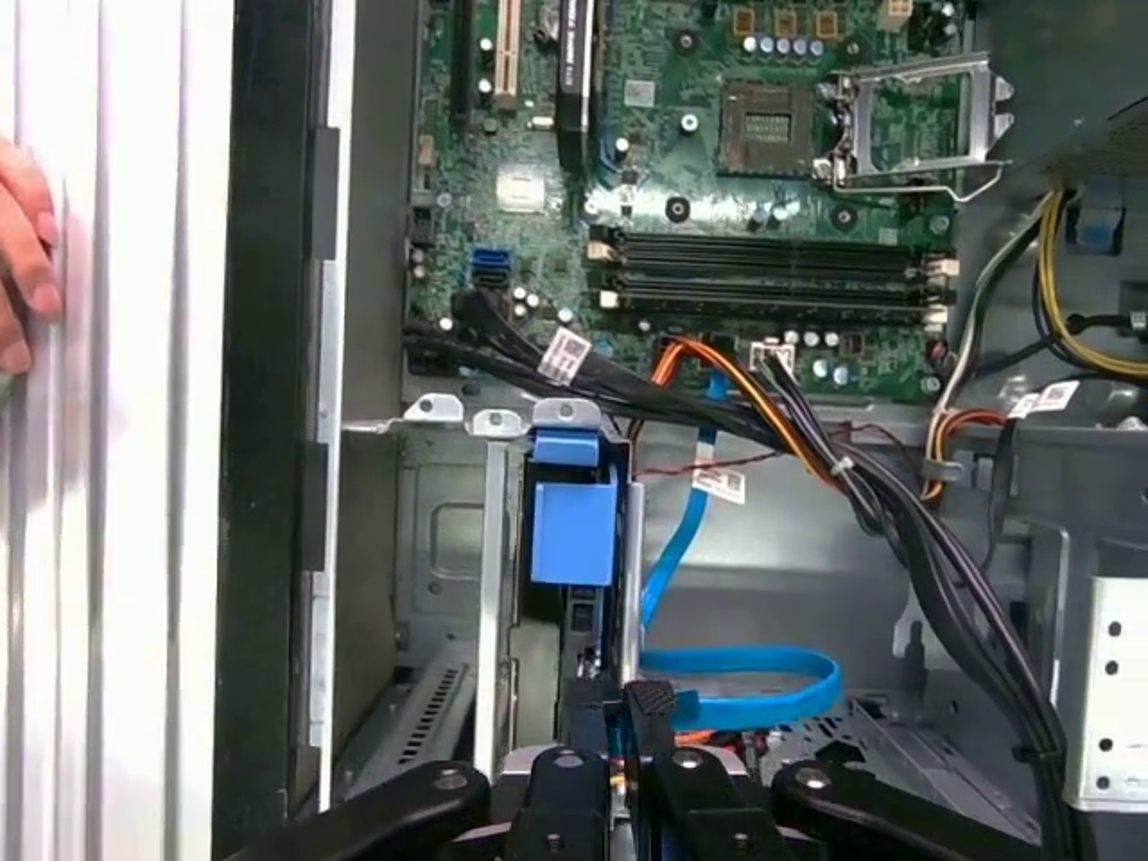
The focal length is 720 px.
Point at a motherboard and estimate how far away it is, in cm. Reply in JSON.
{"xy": [628, 174], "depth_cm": 32.1}
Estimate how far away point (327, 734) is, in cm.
17.8
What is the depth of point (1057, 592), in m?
0.24
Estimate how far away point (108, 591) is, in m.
0.35
